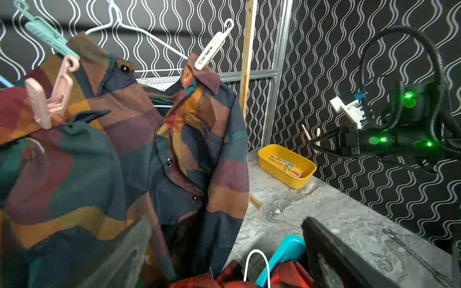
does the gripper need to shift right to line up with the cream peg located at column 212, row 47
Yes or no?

no

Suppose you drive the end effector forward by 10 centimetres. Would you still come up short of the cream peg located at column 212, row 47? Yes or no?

yes

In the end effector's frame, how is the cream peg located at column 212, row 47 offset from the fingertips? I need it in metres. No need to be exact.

0.02 metres left, then 0.09 metres up, then 0.20 metres forward

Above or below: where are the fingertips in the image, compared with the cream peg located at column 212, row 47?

below

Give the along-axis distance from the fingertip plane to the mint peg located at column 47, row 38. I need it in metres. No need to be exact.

0.19 metres

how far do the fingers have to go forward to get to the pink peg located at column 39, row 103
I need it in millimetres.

74 millimetres

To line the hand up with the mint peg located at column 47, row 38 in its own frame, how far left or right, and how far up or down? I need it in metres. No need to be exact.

0.24 metres left, then 0.10 metres up

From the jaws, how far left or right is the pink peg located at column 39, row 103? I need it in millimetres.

163 millimetres left

